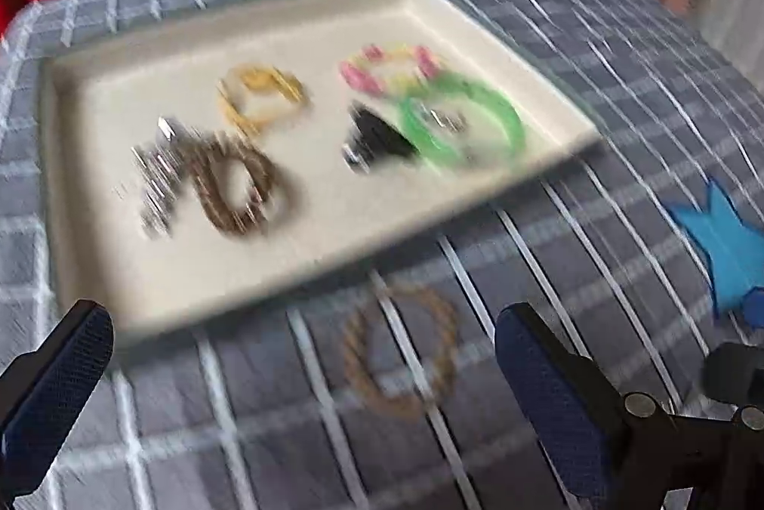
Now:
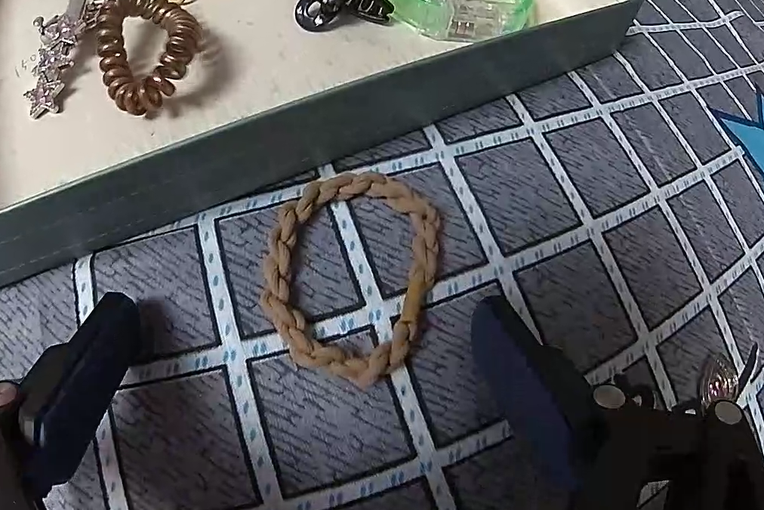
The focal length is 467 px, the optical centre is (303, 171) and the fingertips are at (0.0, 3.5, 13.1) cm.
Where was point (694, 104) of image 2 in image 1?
[645, 198]
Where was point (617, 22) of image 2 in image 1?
[585, 144]
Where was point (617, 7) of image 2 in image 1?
[585, 135]
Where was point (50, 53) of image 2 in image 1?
[155, 183]
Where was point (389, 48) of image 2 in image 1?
[416, 186]
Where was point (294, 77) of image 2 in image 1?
[349, 210]
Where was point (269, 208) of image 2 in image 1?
[342, 308]
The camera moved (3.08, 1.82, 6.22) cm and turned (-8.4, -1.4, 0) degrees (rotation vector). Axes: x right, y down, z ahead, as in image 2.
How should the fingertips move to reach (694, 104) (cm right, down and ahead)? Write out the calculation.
Match in image 1: (645, 198)
Lens distortion: too large to triangulate
Depth by eye ≈ 16.7 cm
Right of the camera ≈ 19.2 cm
Down from the camera ≈ -3.3 cm
Offset = (right, down, depth) − fingertips = (19.2, -3.3, 16.7) − (0.0, 3.5, 13.1) = (19.2, -6.8, 3.6) cm
If I closed now, would that point be between the fingertips? no
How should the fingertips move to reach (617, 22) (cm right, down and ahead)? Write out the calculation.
Match in image 1: (585, 144)
Lens distortion: too large to triangulate
Depth by eye ≈ 15.8 cm
Right of the camera ≈ 13.4 cm
Down from the camera ≈ -6.3 cm
Offset = (right, down, depth) − fingertips = (13.4, -6.3, 15.8) − (0.0, 3.5, 13.1) = (13.4, -9.8, 2.7) cm
If I closed now, would that point be between the fingertips? no
